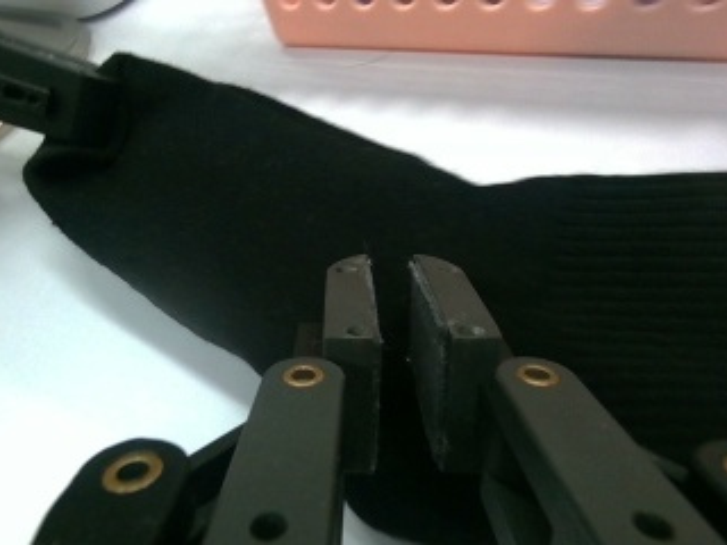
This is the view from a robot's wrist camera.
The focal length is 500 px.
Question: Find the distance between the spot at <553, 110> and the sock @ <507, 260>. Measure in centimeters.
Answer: roughly 8 cm

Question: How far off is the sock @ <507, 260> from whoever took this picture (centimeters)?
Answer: roughly 10 cm

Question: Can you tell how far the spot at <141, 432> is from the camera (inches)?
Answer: roughly 5 in

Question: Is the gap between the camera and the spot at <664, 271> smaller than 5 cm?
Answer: no

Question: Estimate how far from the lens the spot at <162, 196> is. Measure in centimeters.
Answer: roughly 15 cm

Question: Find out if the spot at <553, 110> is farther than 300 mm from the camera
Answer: no

